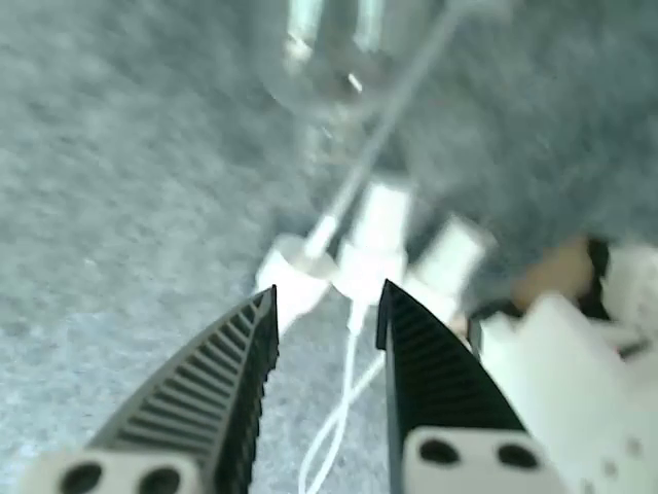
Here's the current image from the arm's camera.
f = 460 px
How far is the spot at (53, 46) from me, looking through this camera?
14.6 cm
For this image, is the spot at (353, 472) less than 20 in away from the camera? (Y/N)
Y
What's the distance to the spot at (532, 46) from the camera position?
14.9 cm
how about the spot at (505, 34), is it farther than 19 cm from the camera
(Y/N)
N
